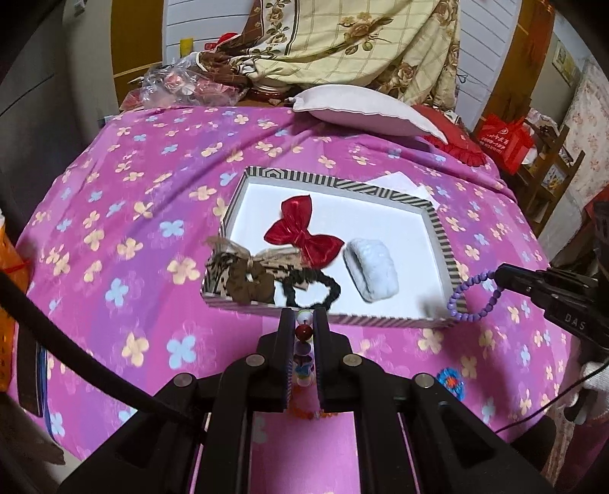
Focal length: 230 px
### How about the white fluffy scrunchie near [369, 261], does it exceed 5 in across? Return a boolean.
False

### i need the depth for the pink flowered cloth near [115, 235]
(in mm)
270 mm

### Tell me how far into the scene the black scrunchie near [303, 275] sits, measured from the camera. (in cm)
27.2 cm

